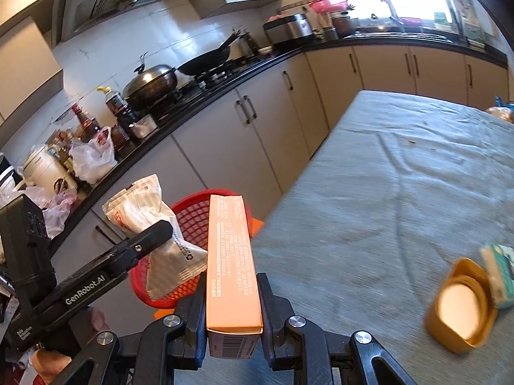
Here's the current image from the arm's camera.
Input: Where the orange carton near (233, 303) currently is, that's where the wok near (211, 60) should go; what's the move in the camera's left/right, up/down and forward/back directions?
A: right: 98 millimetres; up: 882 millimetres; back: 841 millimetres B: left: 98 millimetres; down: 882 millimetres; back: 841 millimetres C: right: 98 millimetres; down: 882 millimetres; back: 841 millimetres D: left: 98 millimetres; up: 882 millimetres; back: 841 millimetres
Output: C: right: 98 millimetres; down: 882 millimetres; back: 841 millimetres
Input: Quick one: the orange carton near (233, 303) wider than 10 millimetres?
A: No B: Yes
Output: B: Yes
